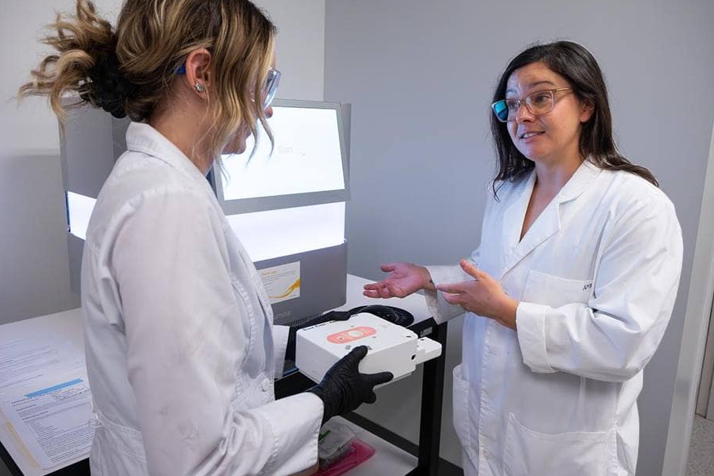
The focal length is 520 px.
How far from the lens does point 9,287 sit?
1.53 meters

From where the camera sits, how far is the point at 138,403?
62 centimetres

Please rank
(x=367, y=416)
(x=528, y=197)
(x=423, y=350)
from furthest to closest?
(x=367, y=416), (x=528, y=197), (x=423, y=350)

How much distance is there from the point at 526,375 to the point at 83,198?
45.0 inches

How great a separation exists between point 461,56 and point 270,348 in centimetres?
135

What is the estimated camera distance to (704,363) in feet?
8.32

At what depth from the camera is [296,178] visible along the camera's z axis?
4.25 ft

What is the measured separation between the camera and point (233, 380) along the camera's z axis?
2.22 feet

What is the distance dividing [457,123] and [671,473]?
1.29 meters

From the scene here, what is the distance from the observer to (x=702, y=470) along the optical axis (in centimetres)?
216

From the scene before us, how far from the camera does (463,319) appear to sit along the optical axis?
76.9 inches

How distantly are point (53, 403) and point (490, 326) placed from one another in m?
0.94

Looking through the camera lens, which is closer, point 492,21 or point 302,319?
point 302,319

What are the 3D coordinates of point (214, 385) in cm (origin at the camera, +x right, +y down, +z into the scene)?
(-17, 18, 63)

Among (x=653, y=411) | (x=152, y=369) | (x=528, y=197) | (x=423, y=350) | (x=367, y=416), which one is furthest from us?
(x=367, y=416)

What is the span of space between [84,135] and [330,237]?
0.65 metres

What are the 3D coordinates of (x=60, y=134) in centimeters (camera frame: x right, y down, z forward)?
(-80, -28, 140)

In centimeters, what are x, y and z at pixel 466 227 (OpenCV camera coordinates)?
(40, -4, 190)

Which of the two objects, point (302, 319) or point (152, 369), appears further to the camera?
point (302, 319)

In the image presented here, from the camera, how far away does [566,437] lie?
1.13m

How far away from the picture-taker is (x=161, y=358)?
23.4 inches

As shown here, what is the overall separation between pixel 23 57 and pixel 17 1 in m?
0.15

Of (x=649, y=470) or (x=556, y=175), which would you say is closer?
(x=556, y=175)
